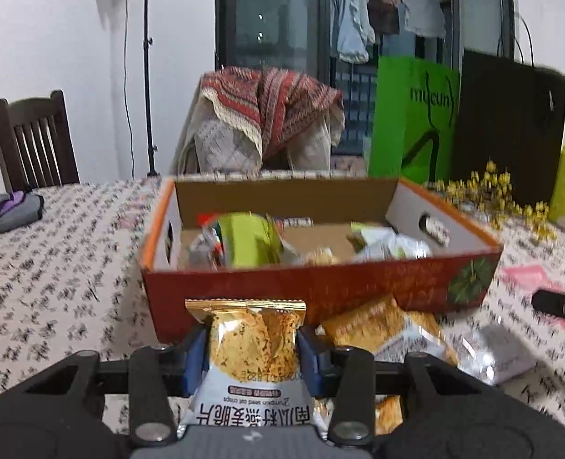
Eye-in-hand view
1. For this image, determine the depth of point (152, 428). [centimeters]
5.6 centimeters
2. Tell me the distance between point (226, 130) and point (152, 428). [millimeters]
1144 millimeters
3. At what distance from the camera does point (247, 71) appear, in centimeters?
121.2 centimeters
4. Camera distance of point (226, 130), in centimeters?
112.3 centimeters
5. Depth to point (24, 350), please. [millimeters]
215 millimeters
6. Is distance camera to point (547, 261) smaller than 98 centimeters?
Yes
